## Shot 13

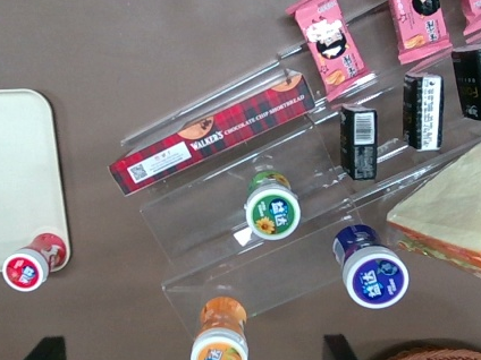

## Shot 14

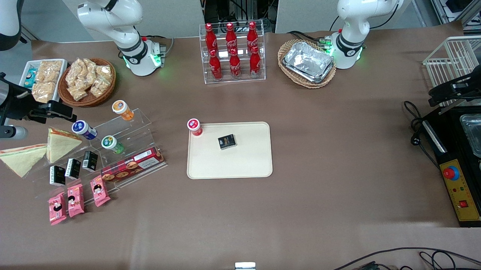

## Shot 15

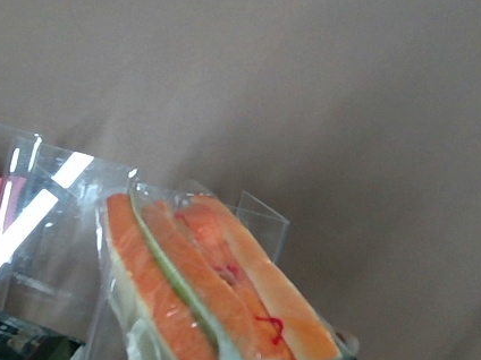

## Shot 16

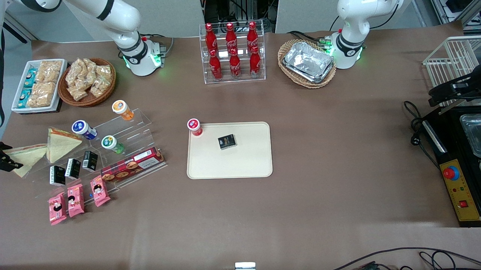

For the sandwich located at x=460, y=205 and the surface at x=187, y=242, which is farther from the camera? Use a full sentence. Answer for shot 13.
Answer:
Looking at the sandwich located at x=460, y=205 and the surface at x=187, y=242, the one further back is the surface at x=187, y=242.
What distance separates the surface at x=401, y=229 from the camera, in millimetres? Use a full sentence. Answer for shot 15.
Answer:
The surface at x=401, y=229 is at a depth of 379 millimetres.
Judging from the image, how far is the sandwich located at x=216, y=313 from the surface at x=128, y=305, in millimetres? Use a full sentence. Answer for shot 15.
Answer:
In the real scene, the sandwich located at x=216, y=313 and the surface at x=128, y=305 are separated by 39 millimetres, point to point.
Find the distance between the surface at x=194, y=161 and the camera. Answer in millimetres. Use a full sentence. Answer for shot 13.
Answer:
Along the camera's viewing axis, the surface at x=194, y=161 is 495 millimetres out.
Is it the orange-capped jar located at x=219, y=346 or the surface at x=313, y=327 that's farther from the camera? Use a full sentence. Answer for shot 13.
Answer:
Out of the orange-capped jar located at x=219, y=346 and the surface at x=313, y=327, the one further from the camera is the surface at x=313, y=327.
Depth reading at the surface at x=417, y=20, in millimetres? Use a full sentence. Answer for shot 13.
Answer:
Looking through the camera, the surface at x=417, y=20 is about 494 millimetres away.
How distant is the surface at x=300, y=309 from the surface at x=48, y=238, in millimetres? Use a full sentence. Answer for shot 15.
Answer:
The distance of the surface at x=48, y=238 from the surface at x=300, y=309 is about 278 millimetres.
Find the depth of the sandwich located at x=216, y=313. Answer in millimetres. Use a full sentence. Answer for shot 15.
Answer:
The sandwich located at x=216, y=313 has a depth from the camera of 120 millimetres.
